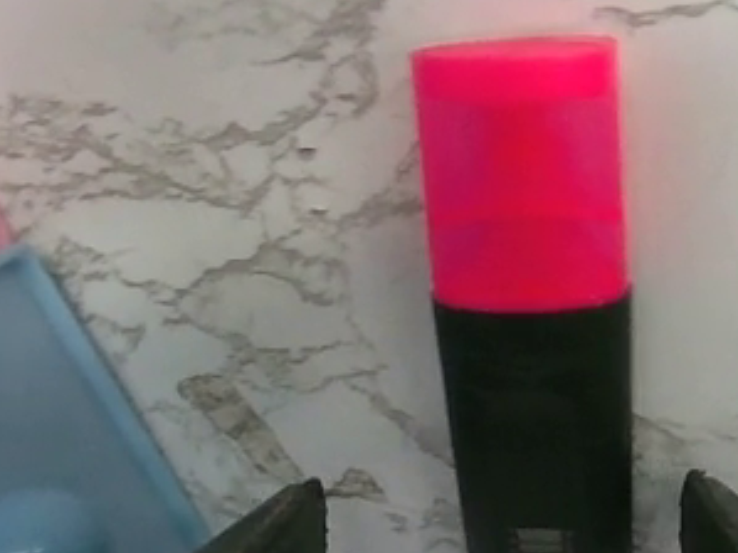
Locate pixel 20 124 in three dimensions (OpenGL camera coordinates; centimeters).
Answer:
(-5.2, 2.2, -15.9)

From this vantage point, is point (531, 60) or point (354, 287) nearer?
point (531, 60)

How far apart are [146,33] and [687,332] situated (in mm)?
88

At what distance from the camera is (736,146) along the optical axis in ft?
0.41

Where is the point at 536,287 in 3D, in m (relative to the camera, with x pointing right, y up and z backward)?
(0.021, -0.001, -0.122)

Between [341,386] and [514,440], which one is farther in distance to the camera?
[341,386]

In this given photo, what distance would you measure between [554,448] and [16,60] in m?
0.10

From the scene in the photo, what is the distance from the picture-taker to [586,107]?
0.12m

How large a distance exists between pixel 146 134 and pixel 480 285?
0.191 feet

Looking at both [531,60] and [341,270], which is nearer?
[531,60]

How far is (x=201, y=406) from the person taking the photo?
0.545 ft

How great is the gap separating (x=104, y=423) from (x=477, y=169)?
0.229 feet

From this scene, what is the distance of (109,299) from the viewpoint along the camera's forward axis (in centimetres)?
16.5

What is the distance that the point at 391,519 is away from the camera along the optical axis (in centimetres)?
16.2

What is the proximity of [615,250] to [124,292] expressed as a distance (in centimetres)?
8.1

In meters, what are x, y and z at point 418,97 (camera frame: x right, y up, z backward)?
(0.007, 0.022, -0.126)

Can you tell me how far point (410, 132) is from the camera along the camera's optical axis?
0.14 m

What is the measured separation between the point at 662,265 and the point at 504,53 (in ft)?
0.12

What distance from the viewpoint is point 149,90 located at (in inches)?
5.91

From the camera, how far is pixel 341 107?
0.464ft

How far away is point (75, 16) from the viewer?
15.0 cm
